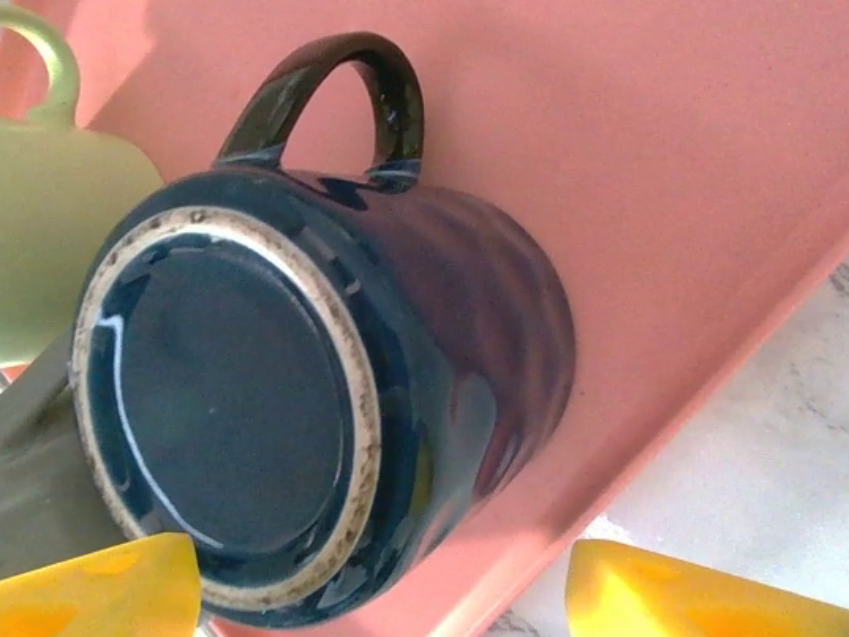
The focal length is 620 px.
Q1. Assess: is the navy mug narrow enough for a finger spread of 0.045 m? Reply YES or NO.
A1. NO

Q2. So in this shot, is the pink tray seen at 669,108 right or left of the navy mug?
A2. right

Q3. If someone slid the pink tray seen at 669,108 over to the navy mug, would it travel up or down in the frame?
A3. down

Q4. In this wrist-camera image, is the navy mug closer to the camera than the pink tray seen at 669,108 or farther from it?
A4. closer

